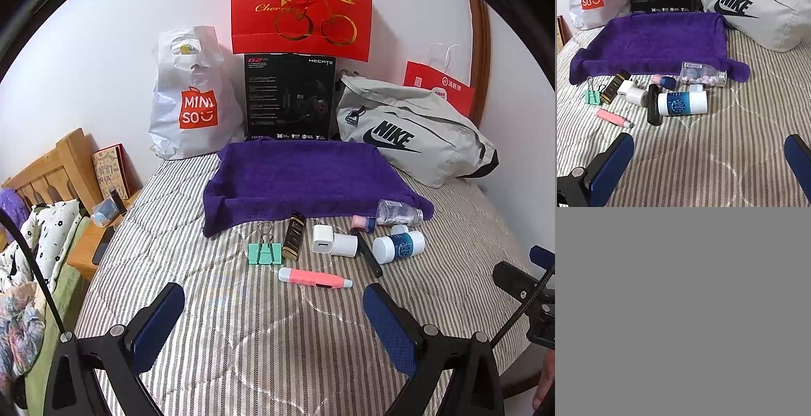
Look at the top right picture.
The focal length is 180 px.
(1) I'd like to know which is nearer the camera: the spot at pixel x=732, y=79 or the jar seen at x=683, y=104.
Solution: jar seen at x=683, y=104
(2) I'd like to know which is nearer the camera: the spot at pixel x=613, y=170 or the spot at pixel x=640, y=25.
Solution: spot at pixel x=613, y=170
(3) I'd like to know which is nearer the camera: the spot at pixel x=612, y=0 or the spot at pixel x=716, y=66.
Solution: spot at pixel x=716, y=66
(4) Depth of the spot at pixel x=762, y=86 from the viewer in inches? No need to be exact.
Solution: 12
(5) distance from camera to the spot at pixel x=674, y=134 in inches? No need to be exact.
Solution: 10
